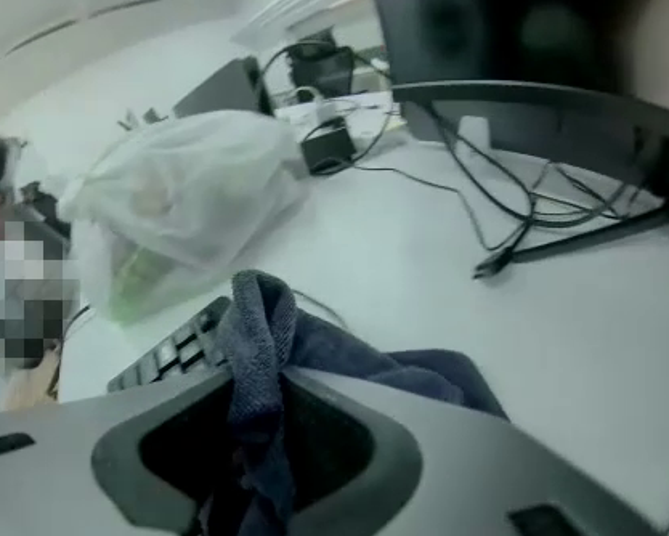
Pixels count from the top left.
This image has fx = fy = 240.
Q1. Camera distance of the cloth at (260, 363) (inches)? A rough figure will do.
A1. 4 in

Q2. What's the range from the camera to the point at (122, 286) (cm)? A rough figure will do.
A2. 19 cm

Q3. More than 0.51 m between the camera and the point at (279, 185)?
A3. no

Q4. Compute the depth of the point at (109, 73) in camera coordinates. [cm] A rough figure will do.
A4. 182 cm

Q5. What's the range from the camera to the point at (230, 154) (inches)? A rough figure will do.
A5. 8 in

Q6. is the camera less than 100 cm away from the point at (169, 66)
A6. no

